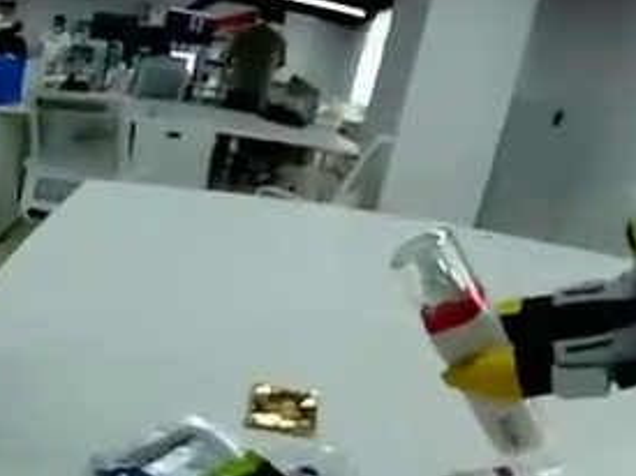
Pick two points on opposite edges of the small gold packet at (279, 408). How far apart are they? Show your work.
Real span ≈ 6.7 cm
Endpoints: (247, 403), (318, 416)
Span in pixels = sqrt((318 - 247)^2 + (416 - 403)^2) = 72 px
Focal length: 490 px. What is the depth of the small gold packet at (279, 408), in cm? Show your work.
Depth = focal length * real span / span in pixels = 490 * 6.7 / 72 = 45.6 cm
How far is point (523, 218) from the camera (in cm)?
373.9
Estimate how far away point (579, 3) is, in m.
3.25
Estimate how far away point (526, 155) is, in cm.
373.1
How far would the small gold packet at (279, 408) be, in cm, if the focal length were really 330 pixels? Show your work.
Depth = focal length * real span / span in pixels = 330 * 6.7 / 72 = 30.7 cm
